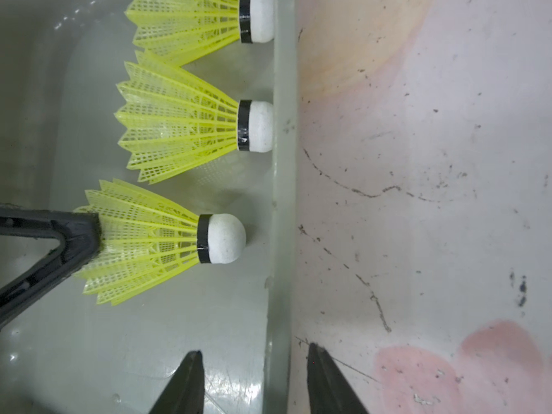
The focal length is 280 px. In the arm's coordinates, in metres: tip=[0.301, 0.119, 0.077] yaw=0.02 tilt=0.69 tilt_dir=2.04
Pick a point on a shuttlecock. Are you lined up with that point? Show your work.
Shuttlecock: at (158, 239)
Spot straight below the gripper: (254, 365)
Gap right in the image ≈ -0.056 m
Gap up in the image ≈ 0.041 m
Image right, in the arm's axes = (cos(yaw), sin(yaw)) = (cos(0.02), sin(0.02)) = (1.000, 0.020)
Image up, in the arm's axes = (-sin(yaw), cos(yaw)) = (-0.020, 1.000)
Move = gap right · image right + gap up · image up = -0.056 · (1.000, 0.020) + 0.041 · (-0.020, 1.000) = (-0.057, 0.040) m
Goal = tip + move = (0.301, 0.119) + (-0.057, 0.040) = (0.244, 0.159) m
Length of the move = √((-0.057)² + 0.040²) = 0.070 m
Lined up (within 0.02 m)? 0.070 ≥ 0.02, so no
